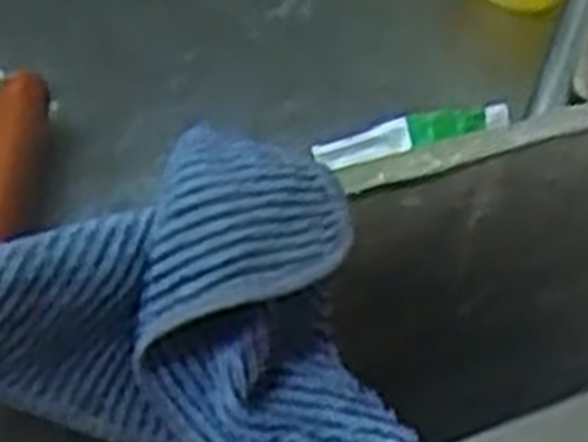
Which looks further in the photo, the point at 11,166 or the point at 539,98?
the point at 11,166

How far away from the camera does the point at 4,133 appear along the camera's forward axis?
0.771 m

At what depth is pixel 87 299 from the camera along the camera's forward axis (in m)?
0.511

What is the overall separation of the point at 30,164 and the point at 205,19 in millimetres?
236

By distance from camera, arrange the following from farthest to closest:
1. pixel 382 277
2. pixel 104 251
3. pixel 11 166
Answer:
1. pixel 11 166
2. pixel 382 277
3. pixel 104 251

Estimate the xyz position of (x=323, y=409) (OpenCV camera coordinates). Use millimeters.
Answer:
(12, 77, 549)

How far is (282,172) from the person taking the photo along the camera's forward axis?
540 millimetres

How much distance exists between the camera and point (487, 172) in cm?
58.6

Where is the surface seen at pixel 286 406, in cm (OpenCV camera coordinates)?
(-0.3, 7.6, 55.3)

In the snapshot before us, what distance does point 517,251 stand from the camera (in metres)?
0.636

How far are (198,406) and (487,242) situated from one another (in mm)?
162

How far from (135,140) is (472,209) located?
24.7 cm

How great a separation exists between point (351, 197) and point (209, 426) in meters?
0.112

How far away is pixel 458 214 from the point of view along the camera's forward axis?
1.962 feet

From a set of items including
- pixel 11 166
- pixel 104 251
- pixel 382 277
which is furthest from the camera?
pixel 11 166

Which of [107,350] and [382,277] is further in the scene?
[382,277]

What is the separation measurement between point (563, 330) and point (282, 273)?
234 mm

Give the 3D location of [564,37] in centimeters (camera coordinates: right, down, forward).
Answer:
(11.9, -8.1, 61.1)

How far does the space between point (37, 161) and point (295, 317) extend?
0.971 feet

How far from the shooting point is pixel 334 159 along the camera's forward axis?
0.584 meters

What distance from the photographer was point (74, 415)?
0.532m

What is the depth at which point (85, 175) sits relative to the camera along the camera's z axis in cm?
78.4
